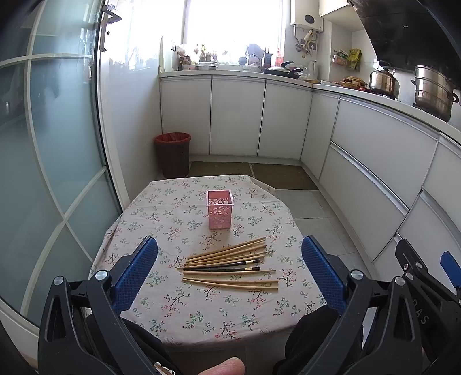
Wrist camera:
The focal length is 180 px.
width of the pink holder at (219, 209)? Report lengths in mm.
I'd say 71mm.

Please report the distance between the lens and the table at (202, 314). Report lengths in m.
Around 0.317m.

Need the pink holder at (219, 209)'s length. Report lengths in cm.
My estimate is 12.6cm.

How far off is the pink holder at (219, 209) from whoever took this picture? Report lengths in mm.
Roughly 504mm from the viewpoint.

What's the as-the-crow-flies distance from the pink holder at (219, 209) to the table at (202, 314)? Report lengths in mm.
My estimate is 290mm.

